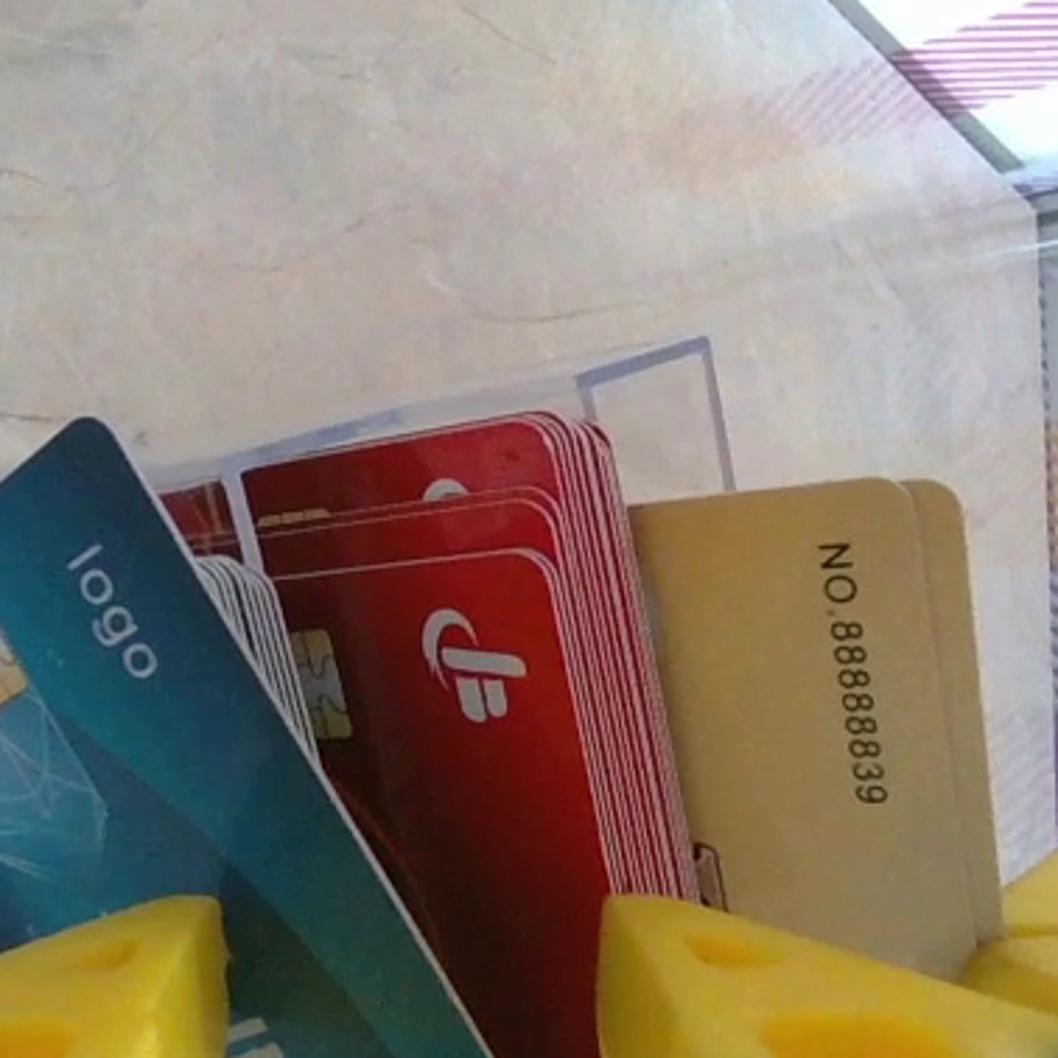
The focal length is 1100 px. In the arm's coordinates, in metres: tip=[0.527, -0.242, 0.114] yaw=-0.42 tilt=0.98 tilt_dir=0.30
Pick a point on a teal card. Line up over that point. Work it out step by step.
Teal card: at (60, 703)
Going straight down, the gripper lands at: (413, 953)
Error right in the image ≈ -0.021 m
Error up in the image ≈ 0.021 m
Image right, in the arm's axes = (cos(yaw), sin(yaw)) = (cos(-0.42), sin(-0.42)) = (0.913, -0.408)
Image up, in the arm's axes = (-sin(yaw), cos(yaw)) = (0.408, 0.913)
Move = error right · image right + error up · image up = -0.021 · (0.913, -0.408) + 0.021 · (0.408, 0.913) = (-0.011, 0.028) m
Target = tip + move = (0.527, -0.242) + (-0.011, 0.028) = (0.516, -0.214) m
Length of the move = √((-0.011)² + 0.028²) = 0.030 m
Lined up before the move (within 0.02 m)? 0.030 ≥ 0.02, so no
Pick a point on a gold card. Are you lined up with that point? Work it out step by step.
Gold card: at (824, 703)
Going straight down, the gripper lands at: (413, 953)
Error right in the image ≈ 0.030 m
Error up in the image ≈ 0.020 m
Image right, in the arm's axes = (cos(yaw), sin(yaw)) = (cos(-0.42), sin(-0.42)) = (0.913, -0.408)
Image up, in the arm's axes = (-sin(yaw), cos(yaw)) = (0.408, 0.913)
Move = error right · image right + error up · image up = 0.030 · (0.913, -0.408) + 0.020 · (0.408, 0.913) = (0.036, 0.006) m
Target = tip + move = (0.527, -0.242) + (0.036, 0.006) = (0.563, -0.236) m
Length of the move = √(0.036² + 0.006²) = 0.036 m
Lined up (within 0.02 m)? 0.036 ≥ 0.02, so no
